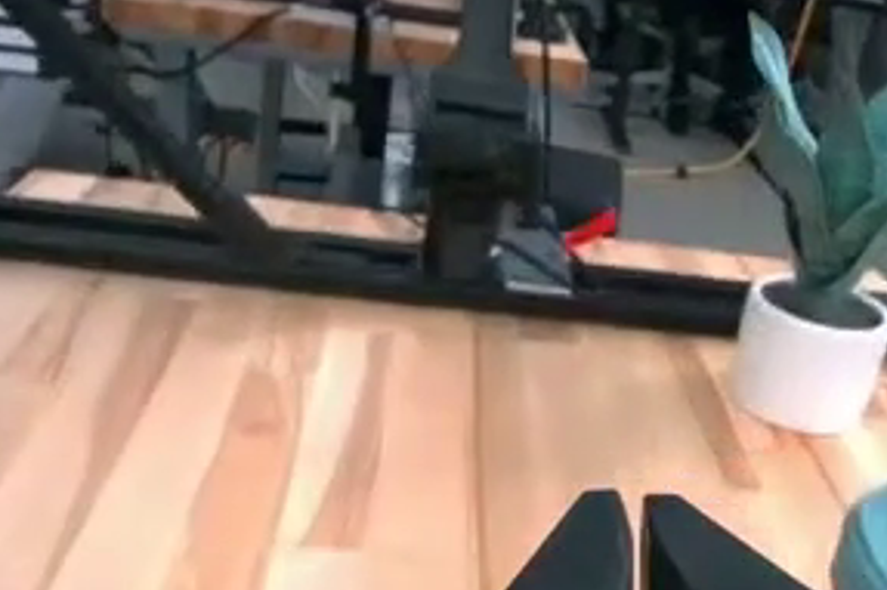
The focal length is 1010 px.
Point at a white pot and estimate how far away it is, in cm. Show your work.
Position in the image: (808, 366)
Opposite edges: (739, 339), (880, 376)
Span in pixels = √((880 - 739)² + (376 - 339)²) = 146 px
Physical span ≈ 9.3 cm
Depth = focal length · physical span / span in pixels = 1010 · 9.3 / 146 = 64.3 cm
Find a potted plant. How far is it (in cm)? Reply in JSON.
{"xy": [857, 183], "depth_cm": 60.6}
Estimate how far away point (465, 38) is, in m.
0.67
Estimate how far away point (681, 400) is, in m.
0.67
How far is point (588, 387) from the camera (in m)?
0.67
